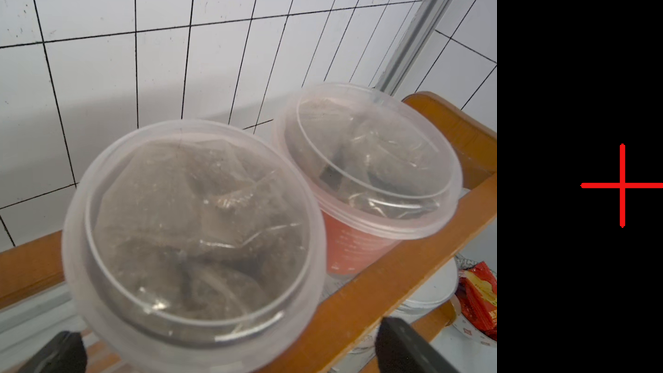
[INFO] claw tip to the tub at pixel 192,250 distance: 3 centimetres
